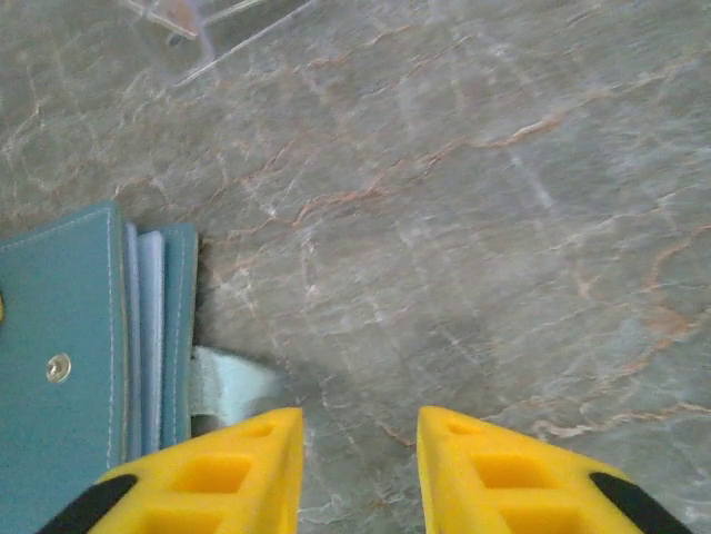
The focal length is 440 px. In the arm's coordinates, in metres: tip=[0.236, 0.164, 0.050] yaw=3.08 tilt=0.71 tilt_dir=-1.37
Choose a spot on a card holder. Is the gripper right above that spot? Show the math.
Card holder: at (67, 334)
Where the gripper would land: (389, 408)
Error right in the image: about -0.100 m
Error up in the image: about 0.022 m
Image right, in the arm's axes = (cos(yaw), sin(yaw)) = (cos(3.08), sin(3.08)) = (-0.998, 0.062)
Image up, in the arm's axes = (-sin(yaw), cos(yaw)) = (-0.062, -0.998)
Move = error right * image right + error up * image up = -0.100 * (-0.998, 0.062) + 0.022 * (-0.062, -0.998) = (0.098, -0.028) m
Goal = tip + move = (0.236, 0.164) + (0.098, -0.028) = (0.334, 0.136) m
Length of the move = sqrt(0.098^2 + (-0.028)^2) = 0.102 m
Lined up (within 0.02 m)? 0.102 >= 0.02, so no
